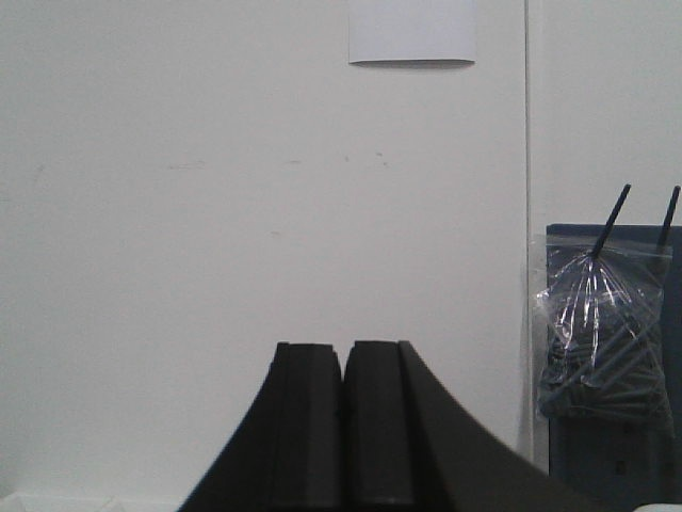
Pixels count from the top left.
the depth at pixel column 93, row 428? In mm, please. The camera sees pixel column 93, row 428 at a depth of 838 millimetres.
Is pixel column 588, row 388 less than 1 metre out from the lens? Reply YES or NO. YES.
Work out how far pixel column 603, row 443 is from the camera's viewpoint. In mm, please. Pixel column 603, row 443 sits 777 millimetres from the camera.
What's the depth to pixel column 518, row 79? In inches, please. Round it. From the viewpoint of this photo, pixel column 518, row 79 is 34 inches away.
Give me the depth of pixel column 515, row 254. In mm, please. The depth of pixel column 515, row 254 is 843 millimetres.
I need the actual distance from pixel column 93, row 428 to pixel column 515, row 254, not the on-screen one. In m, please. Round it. The real-world distance between pixel column 93, row 428 and pixel column 515, row 254 is approximately 0.72 metres.
